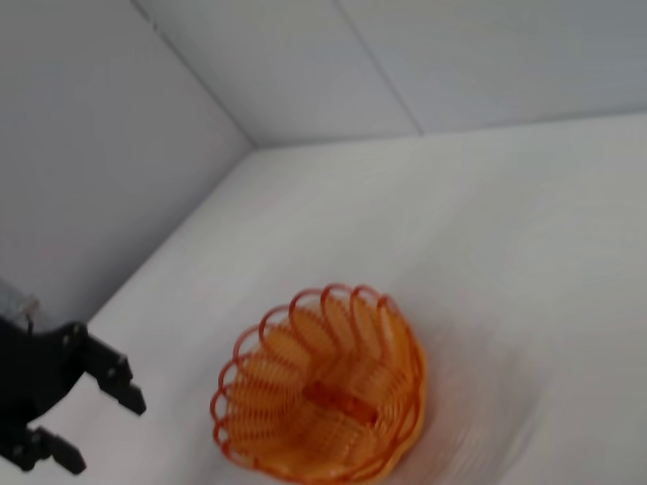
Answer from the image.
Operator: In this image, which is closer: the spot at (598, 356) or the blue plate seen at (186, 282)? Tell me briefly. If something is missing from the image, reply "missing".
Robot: missing
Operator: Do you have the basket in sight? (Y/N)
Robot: Y
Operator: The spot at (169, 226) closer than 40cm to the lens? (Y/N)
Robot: N
